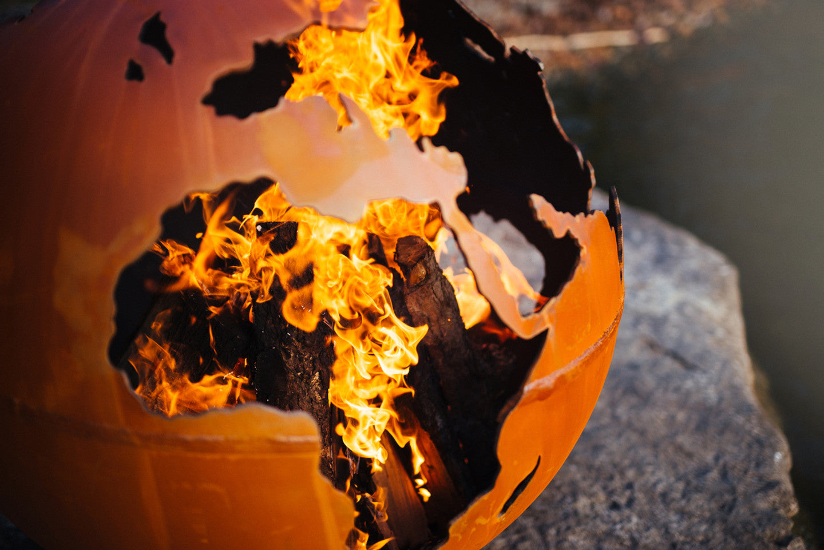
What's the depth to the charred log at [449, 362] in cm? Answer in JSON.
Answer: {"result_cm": 94.2}
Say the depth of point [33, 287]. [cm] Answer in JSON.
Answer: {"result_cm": 64.7}
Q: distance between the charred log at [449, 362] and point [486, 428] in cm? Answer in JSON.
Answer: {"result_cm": 9.0}
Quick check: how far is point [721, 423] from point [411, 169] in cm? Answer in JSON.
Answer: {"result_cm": 74.4}
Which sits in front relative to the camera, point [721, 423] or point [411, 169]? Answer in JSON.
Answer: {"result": "point [411, 169]"}
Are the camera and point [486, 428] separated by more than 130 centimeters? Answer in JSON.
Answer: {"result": false}
